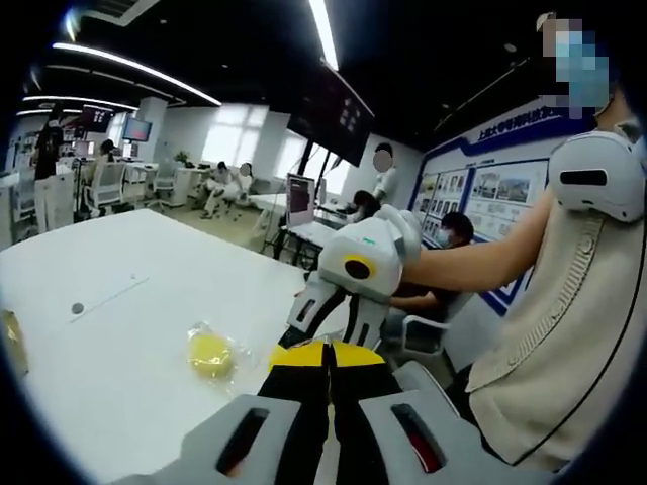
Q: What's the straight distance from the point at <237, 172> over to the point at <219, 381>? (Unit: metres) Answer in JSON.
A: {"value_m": 4.15}
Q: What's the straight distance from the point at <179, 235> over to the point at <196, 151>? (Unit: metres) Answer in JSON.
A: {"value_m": 5.23}
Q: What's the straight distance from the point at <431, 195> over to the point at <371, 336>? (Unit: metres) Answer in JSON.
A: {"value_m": 3.68}
